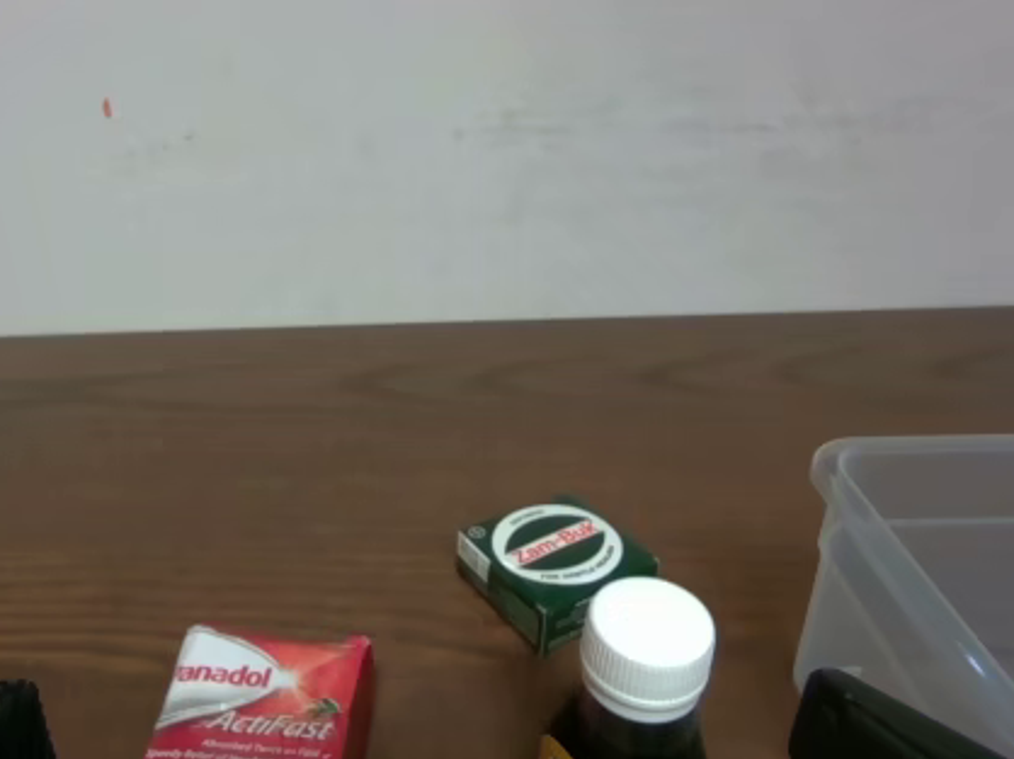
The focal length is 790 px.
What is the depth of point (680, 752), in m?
0.190
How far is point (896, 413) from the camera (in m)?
0.477
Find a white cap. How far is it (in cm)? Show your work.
Location: (646, 651)
Edge pixels: (630, 719), (664, 582)
Size in pixels = √((664 − 630)² + (719 − 582)²) = 141 px
Real size ≈ 3.4 cm
Distance from the camera = focal length × real size / size in pixels = 790 × 3.4 / 141 = 19.0 cm
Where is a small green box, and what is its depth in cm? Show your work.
Location: (544, 554)
Edge pixels: (498, 610), (596, 515)
Size in pixels = √((596 − 498)² + (610 − 515)²) = 136 px
Real size ≈ 6.1 cm
Distance from the camera = focal length × real size / size in pixels = 790 × 6.1 / 136 = 35.4 cm
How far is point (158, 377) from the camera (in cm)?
56.6
